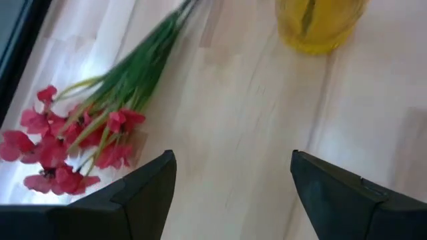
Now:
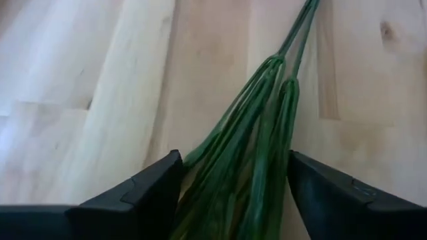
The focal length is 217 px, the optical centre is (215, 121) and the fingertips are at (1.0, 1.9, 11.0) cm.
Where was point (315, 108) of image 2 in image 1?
[197, 41]
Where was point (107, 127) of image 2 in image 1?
[102, 48]
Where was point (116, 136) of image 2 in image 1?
[104, 52]
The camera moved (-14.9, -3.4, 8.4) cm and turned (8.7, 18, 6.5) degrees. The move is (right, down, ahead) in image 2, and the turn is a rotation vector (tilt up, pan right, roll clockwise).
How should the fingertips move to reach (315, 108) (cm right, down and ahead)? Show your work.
In image 1: (197, 41)
Lens distortion: small
With the camera's turn undone = (197, 41) rotated by (-8.7, -18, -6.5) degrees = (119, 78)
Parallax in x = 119 - 315 = -196 px
Pixels from centre = 119 - 215 = -96 px
Depth = (focal length × move right - pixels from centre × move ahead) / parallax = (217 × (-14.9) - (-96) × 8.4) / (-196) = (-3233.3 - (-806.4)) / (-196) = -2426.9 / (-196) = 12.4 cm
Right of the camera = (x - centre x) × depth / focal length = (315 - 215) × 12.4 / 217 = 5.7 cm
Down from the camera = (y - centre y) × depth / focal length = (108 - 121) × 12.4 / 217 = -0.7 cm
From the fingertips = (right, down, depth) - fingertips = (5.7, -0.7, 12.4) - (1.0, 1.9, 11.0) = (4.7, -2.6, 1.4) cm
Between the fingers? no
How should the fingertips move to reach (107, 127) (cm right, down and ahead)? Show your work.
In image 1: (102, 48)
Lens distortion: small
With the camera's turn undone = (102, 48) rotated by (-8.7, -18, -6.5) degrees = (-6, 90)
Parallax in x = -6 - 107 = -113 px
Pixels from centre = -6 - 215 = -221 px
Depth = (focal length × move right - pixels from centre × move ahead) / parallax = (217 × (-14.9) - (-221) × 8.4) / (-113) = (-3233.3 - (-1856.4)) / (-113) = -1376.9 / (-113) = 12.2 cm
Right of the camera = (x - centre x) × depth / focal length = (107 - 215) × 12.2 / 217 = -6.1 cm
Down from the camera = (y - centre y) × depth / focal length = (127 - 121) × 12.2 / 217 = 0.3 cm
From the fingertips = (right, down, depth) - fingertips = (-6.1, 0.3, 12.2) - (1.0, 1.9, 11.0) = (-7.1, -1.6, 1.2) cm
Between the fingers? no
